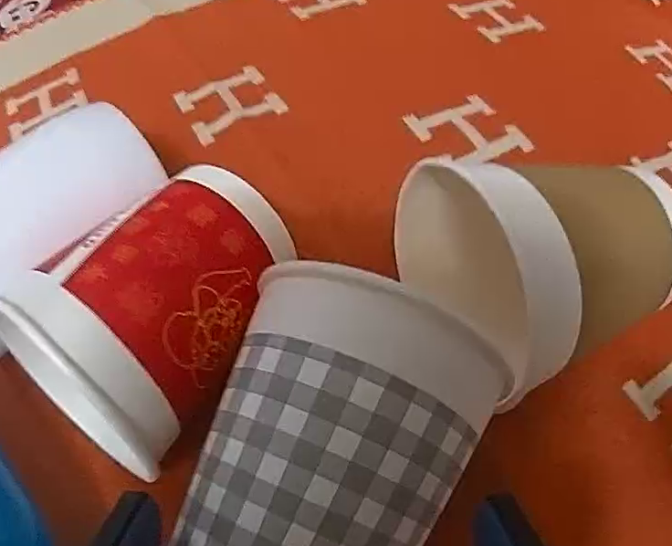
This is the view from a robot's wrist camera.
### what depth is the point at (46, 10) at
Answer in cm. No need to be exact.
around 35 cm

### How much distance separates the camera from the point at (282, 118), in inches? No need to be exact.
around 10 in

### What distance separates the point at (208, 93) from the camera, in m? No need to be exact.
around 0.27 m

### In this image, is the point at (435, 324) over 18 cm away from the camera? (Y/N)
N

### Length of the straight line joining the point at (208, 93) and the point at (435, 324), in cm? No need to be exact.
around 20 cm

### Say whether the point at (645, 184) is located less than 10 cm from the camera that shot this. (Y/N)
N

